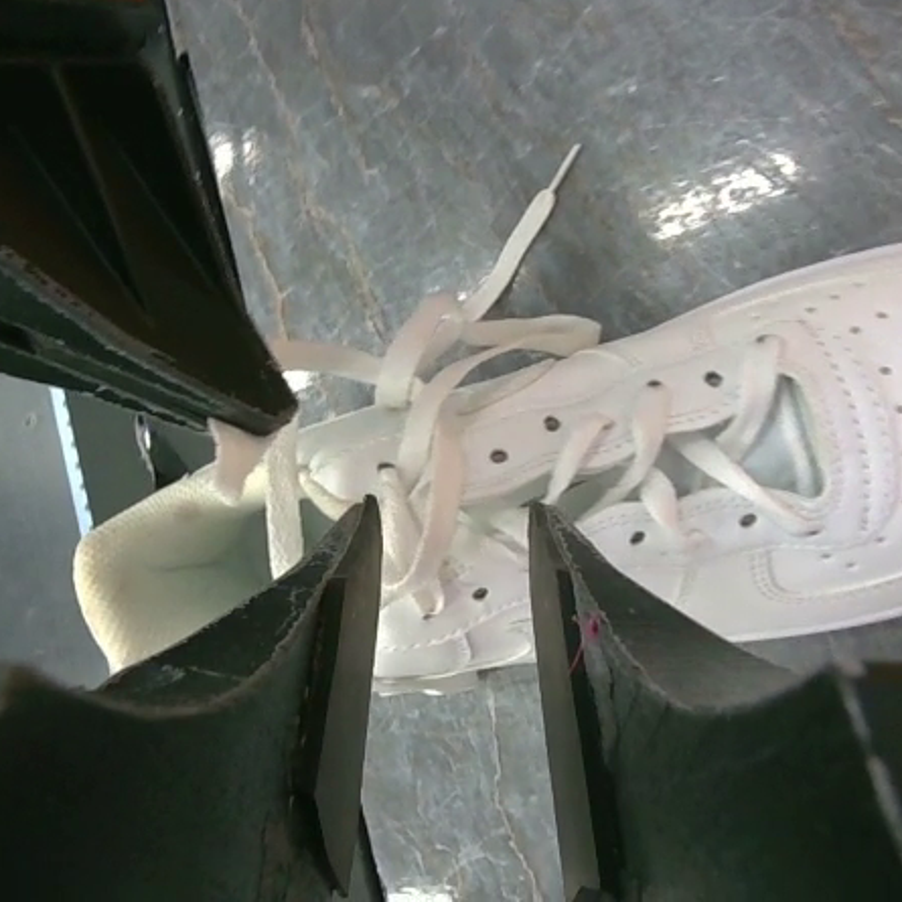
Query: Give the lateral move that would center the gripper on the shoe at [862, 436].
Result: right: 9.0 centimetres
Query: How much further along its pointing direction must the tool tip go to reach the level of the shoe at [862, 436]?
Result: 2.8 centimetres
